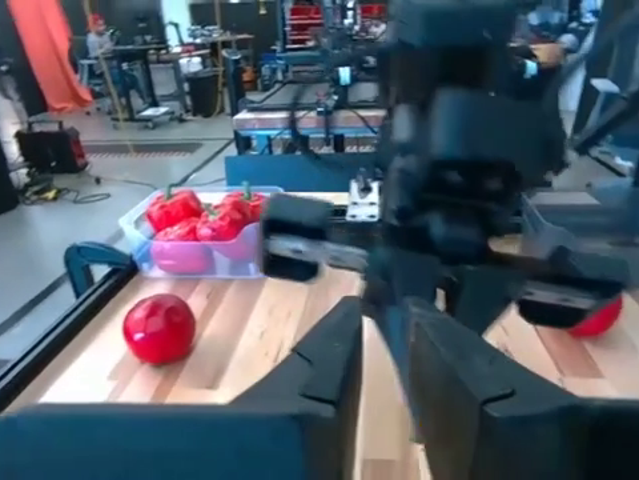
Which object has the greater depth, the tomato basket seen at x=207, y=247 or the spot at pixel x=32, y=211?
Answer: The farther one is the spot at pixel x=32, y=211.
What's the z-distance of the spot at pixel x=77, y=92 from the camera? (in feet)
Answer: It's about 16.0 ft away.
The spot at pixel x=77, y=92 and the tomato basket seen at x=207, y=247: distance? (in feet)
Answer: About 17.2 ft apart.
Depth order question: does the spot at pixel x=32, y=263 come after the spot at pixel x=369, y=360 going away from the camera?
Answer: Yes.
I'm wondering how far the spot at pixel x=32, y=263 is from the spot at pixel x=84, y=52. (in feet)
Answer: Straight line: 10.6 ft.
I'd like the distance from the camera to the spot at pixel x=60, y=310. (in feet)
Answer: Estimated at 6.9 ft.
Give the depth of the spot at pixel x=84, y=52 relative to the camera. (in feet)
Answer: Around 15.8 ft.
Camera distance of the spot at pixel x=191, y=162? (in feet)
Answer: It's about 13.6 ft away.
